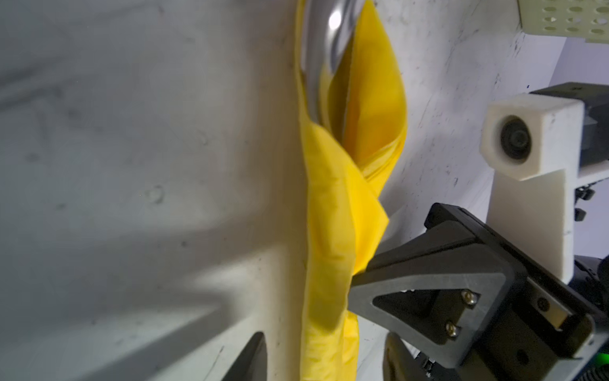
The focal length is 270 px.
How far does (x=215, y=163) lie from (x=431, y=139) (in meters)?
0.145

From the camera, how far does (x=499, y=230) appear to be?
0.154 metres

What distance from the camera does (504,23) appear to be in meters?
0.198

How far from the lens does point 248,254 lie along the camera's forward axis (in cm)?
9.7

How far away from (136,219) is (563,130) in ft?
0.498

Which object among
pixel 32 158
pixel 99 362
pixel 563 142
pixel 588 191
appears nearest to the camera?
pixel 32 158

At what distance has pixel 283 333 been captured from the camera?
0.417 ft

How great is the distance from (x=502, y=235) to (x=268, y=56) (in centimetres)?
16.2

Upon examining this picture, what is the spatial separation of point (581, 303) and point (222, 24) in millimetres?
172

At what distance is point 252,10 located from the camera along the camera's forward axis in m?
0.069

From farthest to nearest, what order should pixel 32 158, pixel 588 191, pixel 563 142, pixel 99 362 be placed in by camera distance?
pixel 588 191
pixel 563 142
pixel 99 362
pixel 32 158

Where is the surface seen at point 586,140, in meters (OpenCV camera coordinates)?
(0.121, -0.020, 0.104)

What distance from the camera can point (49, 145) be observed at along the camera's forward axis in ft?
0.178

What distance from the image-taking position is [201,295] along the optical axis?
0.292 ft

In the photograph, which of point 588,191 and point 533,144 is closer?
point 533,144

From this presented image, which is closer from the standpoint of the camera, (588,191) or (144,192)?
(144,192)

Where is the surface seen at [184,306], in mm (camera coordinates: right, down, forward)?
(-37, 34, 86)

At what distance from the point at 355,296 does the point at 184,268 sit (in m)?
0.083

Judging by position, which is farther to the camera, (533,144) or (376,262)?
(376,262)

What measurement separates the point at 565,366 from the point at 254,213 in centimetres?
14.8

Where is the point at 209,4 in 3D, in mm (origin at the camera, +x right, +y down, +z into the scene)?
(-21, -39, 63)

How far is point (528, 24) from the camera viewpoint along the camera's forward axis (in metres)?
0.219

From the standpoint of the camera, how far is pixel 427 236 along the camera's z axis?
0.485 ft
